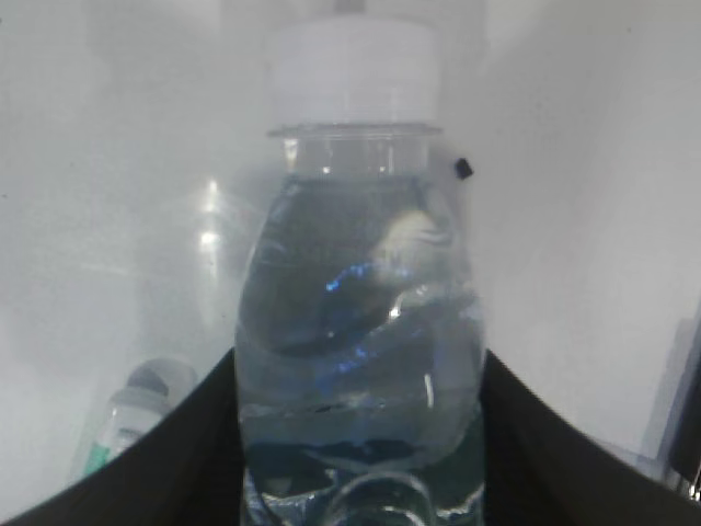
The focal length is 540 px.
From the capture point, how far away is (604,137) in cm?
14.2

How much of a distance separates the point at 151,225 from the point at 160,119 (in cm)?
2.5

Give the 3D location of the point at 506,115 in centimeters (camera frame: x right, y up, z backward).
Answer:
(4.0, 3.3, -13.8)

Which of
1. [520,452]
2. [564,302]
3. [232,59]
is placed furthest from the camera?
[564,302]

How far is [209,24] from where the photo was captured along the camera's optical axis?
12.5 centimetres

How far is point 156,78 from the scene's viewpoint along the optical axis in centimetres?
12.5

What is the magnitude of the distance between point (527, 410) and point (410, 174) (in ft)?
0.219

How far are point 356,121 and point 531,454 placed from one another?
0.274 ft

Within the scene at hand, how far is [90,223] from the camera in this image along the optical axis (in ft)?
0.426

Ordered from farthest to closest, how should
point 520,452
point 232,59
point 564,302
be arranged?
point 564,302 > point 232,59 > point 520,452

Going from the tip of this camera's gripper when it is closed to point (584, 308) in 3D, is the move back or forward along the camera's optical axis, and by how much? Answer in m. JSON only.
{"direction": "forward", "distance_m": 0.032}

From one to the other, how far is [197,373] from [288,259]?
39 mm

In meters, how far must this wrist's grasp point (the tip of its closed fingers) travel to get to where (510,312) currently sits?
0.053

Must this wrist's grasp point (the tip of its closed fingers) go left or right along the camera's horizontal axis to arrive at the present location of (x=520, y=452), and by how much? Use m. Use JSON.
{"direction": "right", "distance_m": 0.023}

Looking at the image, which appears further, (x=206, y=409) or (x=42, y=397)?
(x=42, y=397)

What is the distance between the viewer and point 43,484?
142 mm

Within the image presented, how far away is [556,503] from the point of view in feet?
0.220

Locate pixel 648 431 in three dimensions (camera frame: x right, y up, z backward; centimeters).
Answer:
(8.9, -5.5, -16.2)

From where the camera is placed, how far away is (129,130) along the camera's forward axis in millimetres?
127

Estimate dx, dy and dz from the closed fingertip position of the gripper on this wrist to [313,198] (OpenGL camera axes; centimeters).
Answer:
(-1.2, 4.7, -1.4)

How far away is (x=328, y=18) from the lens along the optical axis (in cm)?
12.7

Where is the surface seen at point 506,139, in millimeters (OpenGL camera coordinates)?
(40, 27, -139)

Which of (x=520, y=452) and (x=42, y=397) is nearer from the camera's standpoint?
(x=520, y=452)

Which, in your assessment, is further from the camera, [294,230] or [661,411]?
[661,411]

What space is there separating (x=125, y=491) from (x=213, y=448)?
17 millimetres

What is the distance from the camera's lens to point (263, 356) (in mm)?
106
